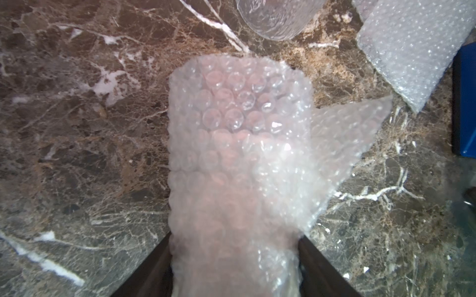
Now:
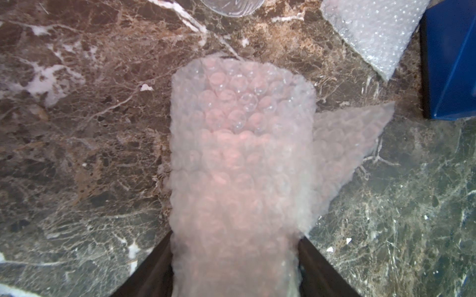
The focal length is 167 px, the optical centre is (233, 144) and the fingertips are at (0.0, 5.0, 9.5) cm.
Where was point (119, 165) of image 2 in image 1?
[159, 165]
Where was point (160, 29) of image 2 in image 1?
[208, 46]
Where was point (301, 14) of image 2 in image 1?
[337, 42]
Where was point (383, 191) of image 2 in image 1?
[405, 223]
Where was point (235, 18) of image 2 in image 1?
[276, 41]
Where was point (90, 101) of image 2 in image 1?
[143, 105]
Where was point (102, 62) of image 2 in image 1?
[156, 72]
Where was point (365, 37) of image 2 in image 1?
[398, 69]
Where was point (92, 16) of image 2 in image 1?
[153, 31]
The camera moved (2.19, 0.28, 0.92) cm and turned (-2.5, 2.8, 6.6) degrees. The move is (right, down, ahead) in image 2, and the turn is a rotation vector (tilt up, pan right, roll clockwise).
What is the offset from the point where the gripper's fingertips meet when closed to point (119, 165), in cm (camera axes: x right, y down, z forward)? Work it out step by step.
In image 1: (159, 165)
Lens distortion: small
With the camera's turn undone = (159, 165) rotated by (2.5, -2.8, -6.6) degrees = (152, 167)
Shift in x = 152 - 119 = 33 px
Pixels from centre = 152 - 233 = -81 px
Depth = (focal length * move right - pixels from centre * move ahead) / shift = (167 * 2.19 - (-81) * 0.92) / 33 = (365.73 - (-74.52)) / 33 = 440.25 / 33 = 13.3 cm
Right of the camera = (x - centre x) * depth / focal length = (119 - 233) * 13.3 / 167 = -9.1 cm
Down from the camera = (y - centre y) * depth / focal length = (165 - 144) * 13.3 / 167 = 1.7 cm
Offset = (right, down, depth) - fingertips = (-9.1, 1.7, 13.3) - (0.0, 5.0, 9.5) = (-9.1, -3.3, 3.8) cm
Would the fingertips close on that exact spot? no
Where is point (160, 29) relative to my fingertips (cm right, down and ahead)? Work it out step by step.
In image 1: (208, 46)
Lens distortion: small
With the camera's turn undone = (208, 46) rotated by (2.5, -2.8, -6.6) degrees = (187, 39)
Shift in x = 187 - 160 = 27 px
Pixels from centre = 187 - 233 = -46 px
Depth = (focal length * move right - pixels from centre * move ahead) / shift = (167 * 2.19 - (-46) * 0.92) / 27 = (365.73 - (-42.32)) / 27 = 408.05 / 27 = 15.1 cm
Right of the camera: about -6.7 cm
Down from the camera: about -9.7 cm
Offset = (right, down, depth) - fingertips = (-6.7, -9.7, 15.1) - (0.0, 5.0, 9.5) = (-6.7, -14.7, 5.6) cm
Would the fingertips close on that exact spot? no
